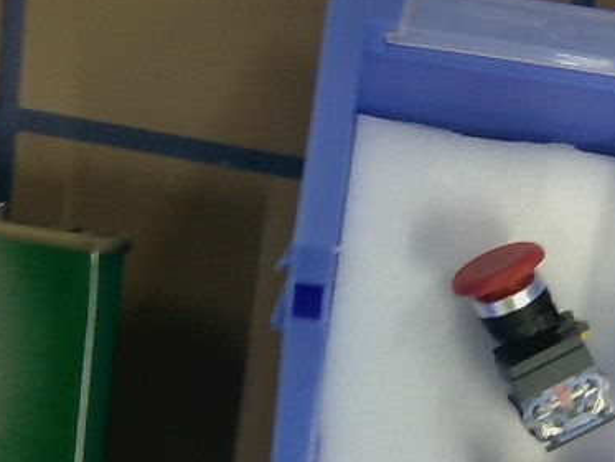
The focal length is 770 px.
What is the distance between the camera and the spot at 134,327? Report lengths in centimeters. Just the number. 34.9
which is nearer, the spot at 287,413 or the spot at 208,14 spot at 287,413
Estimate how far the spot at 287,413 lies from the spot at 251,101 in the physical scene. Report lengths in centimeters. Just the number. 16.7
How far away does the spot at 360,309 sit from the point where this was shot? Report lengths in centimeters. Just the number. 31.8
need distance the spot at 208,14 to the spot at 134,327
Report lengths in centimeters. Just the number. 13.9
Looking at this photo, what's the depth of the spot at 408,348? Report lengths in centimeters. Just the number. 31.9
